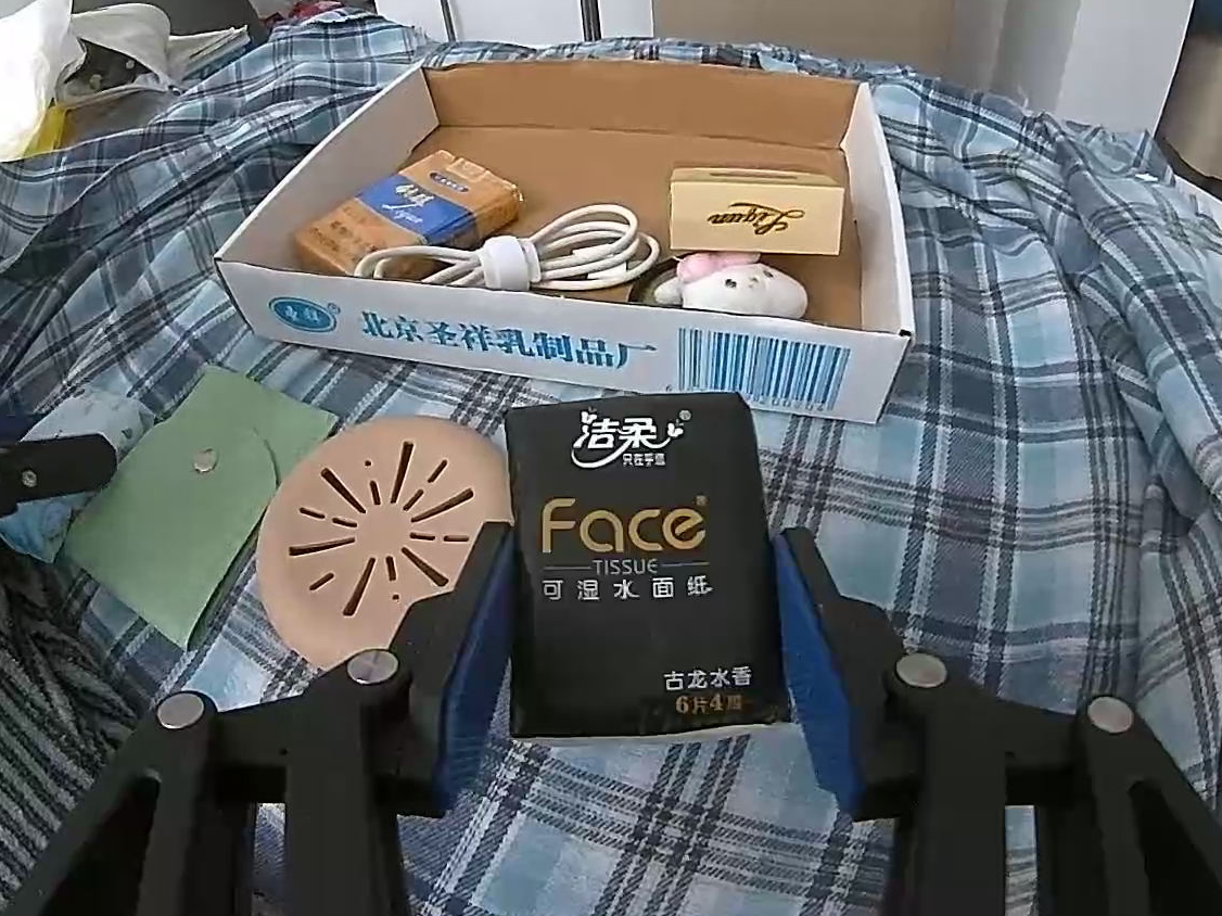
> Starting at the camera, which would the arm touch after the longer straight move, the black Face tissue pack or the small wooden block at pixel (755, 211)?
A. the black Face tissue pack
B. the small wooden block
B.
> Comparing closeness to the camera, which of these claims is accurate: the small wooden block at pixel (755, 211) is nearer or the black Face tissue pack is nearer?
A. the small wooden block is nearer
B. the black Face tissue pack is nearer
B.
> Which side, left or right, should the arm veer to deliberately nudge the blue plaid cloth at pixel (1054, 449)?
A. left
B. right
B.
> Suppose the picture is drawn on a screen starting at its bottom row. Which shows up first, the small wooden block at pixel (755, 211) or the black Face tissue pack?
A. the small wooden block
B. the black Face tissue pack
B.
